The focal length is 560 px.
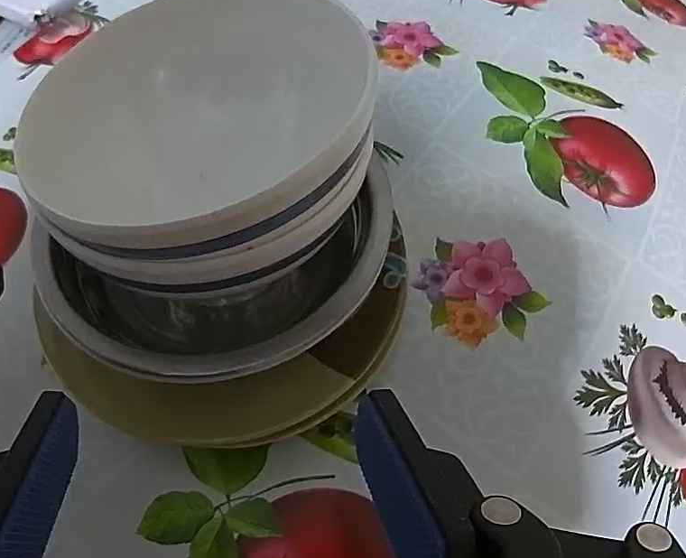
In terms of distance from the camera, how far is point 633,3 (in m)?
0.388

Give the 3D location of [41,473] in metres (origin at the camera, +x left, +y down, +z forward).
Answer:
(0.051, 0.036, 0.084)

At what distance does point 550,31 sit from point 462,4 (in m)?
0.066

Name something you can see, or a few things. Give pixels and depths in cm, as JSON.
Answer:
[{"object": "olive plate", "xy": [214, 411], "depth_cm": 17.5}, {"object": "white bowl", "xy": [198, 125], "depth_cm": 14.8}, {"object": "blue-banded bowl", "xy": [214, 242], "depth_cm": 12.7}]

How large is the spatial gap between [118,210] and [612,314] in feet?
0.699

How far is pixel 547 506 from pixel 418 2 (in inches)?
12.85

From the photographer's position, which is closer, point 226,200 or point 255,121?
point 226,200

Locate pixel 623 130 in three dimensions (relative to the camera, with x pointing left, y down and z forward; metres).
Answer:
(-0.174, -0.085, 0.299)

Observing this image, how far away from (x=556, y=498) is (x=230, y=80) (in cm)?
19.0

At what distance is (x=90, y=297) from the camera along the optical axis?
0.172 m

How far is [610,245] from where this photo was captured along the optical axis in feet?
0.838

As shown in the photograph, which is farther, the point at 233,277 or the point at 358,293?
the point at 358,293

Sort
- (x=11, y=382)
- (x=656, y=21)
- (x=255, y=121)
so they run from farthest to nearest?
(x=656, y=21) > (x=11, y=382) > (x=255, y=121)

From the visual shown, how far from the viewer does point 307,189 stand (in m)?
0.128

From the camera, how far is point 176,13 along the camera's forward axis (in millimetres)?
172

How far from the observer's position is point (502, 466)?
201mm

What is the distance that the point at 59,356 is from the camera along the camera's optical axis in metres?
0.182

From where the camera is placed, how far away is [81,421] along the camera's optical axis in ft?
0.667
